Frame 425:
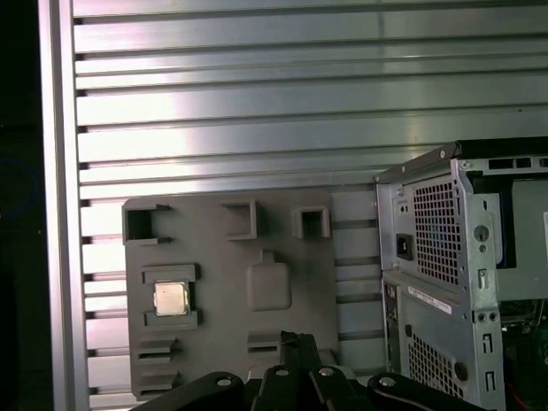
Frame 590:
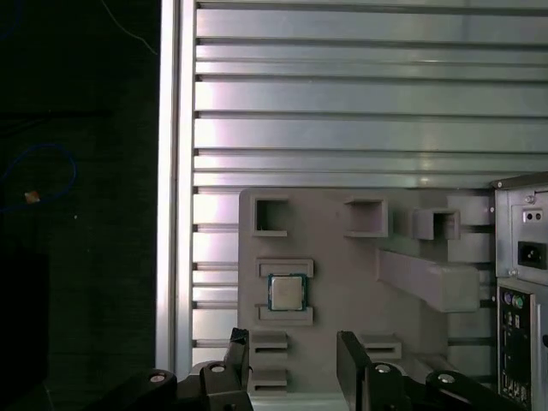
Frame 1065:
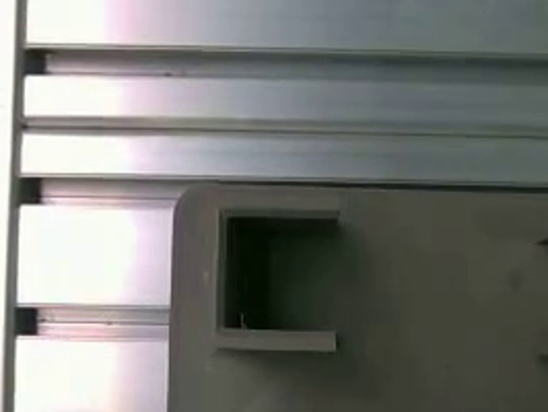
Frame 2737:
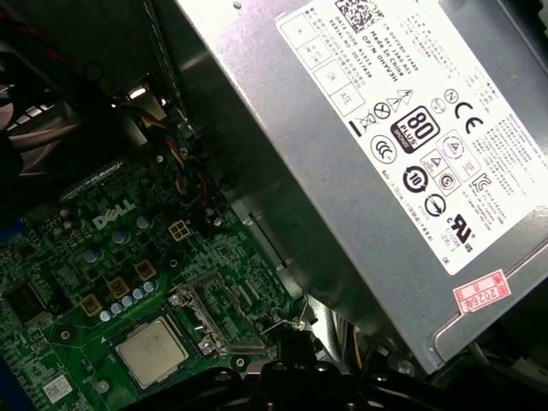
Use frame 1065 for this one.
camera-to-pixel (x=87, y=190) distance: 257 mm
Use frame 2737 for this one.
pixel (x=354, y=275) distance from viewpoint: 88 mm
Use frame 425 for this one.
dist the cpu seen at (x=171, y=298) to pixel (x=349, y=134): 255 mm
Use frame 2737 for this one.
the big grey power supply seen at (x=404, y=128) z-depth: 87 mm
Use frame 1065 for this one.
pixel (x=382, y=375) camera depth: 235 mm
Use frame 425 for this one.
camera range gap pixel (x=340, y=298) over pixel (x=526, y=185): 155 mm
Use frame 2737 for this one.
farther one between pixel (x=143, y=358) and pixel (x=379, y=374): pixel (x=143, y=358)
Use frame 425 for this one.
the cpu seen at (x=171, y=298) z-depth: 352 mm
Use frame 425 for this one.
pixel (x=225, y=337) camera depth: 364 mm
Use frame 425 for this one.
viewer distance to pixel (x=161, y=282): 355 mm
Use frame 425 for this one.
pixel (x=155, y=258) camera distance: 368 mm
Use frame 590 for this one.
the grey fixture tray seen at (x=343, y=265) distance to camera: 349 mm
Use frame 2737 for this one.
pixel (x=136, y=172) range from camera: 216 mm
